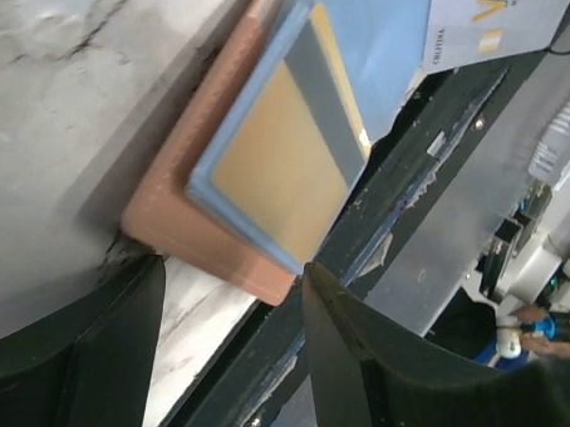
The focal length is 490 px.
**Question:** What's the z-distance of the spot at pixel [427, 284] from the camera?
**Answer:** It's roughly 538 millimeters from the lens.

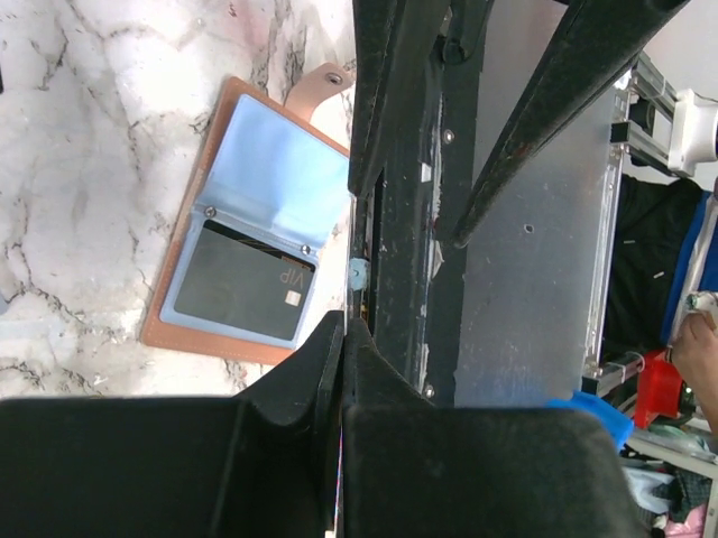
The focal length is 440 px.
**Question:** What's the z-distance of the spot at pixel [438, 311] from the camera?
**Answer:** It's roughly 422 millimeters from the lens.

